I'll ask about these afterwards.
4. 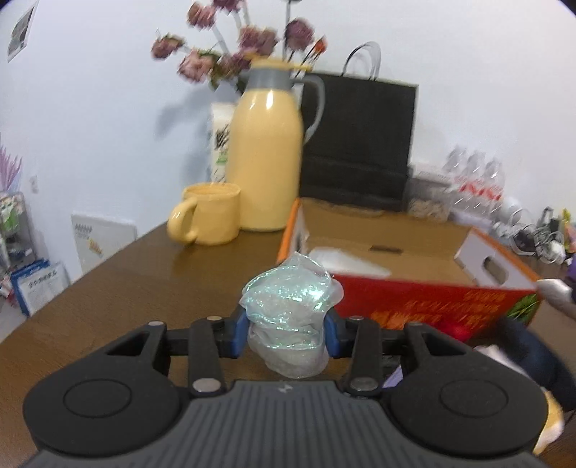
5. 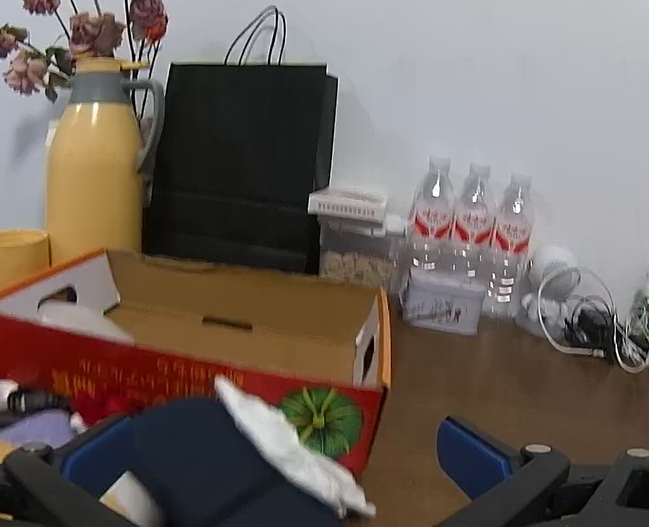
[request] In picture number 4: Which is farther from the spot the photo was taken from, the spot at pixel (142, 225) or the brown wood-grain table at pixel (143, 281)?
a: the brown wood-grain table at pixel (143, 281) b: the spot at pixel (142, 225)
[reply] b
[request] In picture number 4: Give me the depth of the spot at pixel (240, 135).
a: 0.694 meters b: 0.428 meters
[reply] b
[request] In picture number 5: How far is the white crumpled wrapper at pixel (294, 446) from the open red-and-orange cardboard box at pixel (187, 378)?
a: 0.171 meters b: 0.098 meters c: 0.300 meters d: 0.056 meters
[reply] b
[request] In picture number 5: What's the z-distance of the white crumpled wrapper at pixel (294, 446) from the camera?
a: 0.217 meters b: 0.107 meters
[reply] a
